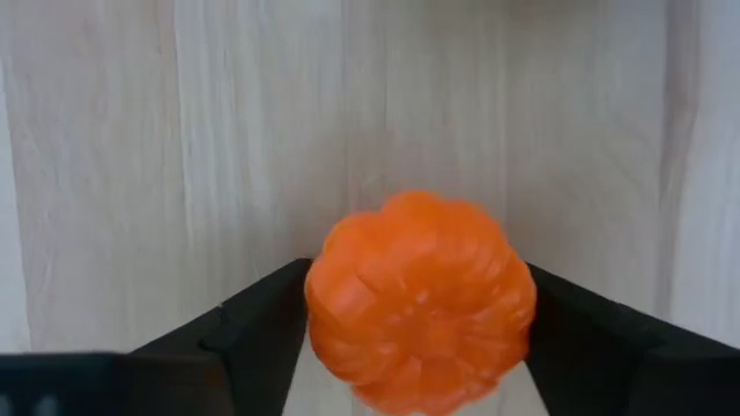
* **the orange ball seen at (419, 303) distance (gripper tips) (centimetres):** 3.7
